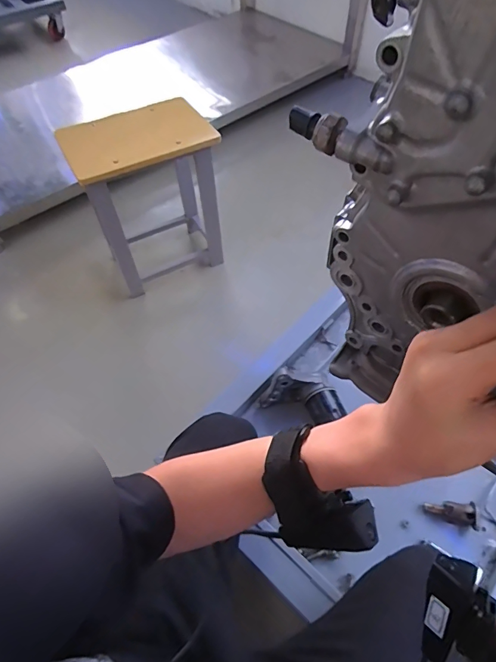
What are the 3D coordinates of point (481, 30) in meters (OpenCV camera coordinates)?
(0.103, -0.133, 0.183)

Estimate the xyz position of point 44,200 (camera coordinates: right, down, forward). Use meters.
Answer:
(-0.648, -0.415, 1.315)

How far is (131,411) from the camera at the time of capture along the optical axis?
1.345 meters

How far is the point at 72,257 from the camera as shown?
150.8 cm

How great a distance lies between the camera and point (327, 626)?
520mm

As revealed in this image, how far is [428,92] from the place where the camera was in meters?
0.213

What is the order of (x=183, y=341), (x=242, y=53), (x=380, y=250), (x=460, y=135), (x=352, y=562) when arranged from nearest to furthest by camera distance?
(x=460, y=135)
(x=380, y=250)
(x=352, y=562)
(x=183, y=341)
(x=242, y=53)

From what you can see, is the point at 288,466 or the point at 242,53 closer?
the point at 288,466

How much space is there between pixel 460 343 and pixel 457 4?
0.508 ft

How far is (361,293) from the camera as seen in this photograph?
0.395 metres

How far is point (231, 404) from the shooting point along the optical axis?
852 millimetres

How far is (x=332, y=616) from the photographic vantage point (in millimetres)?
531

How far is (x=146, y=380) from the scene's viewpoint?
4.377 feet

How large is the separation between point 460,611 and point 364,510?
9.0 cm

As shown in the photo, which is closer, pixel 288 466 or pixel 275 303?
pixel 288 466

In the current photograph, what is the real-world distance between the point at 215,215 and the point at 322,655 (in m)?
1.003

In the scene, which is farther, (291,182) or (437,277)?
(291,182)

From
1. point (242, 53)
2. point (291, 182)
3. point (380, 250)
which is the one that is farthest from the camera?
point (242, 53)

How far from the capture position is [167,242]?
1.334 m

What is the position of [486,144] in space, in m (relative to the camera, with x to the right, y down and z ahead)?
(0.121, -0.095, 0.210)

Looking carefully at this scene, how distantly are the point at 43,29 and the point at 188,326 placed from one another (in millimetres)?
1608

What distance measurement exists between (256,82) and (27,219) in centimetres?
124.6

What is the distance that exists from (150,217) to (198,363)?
1.829ft
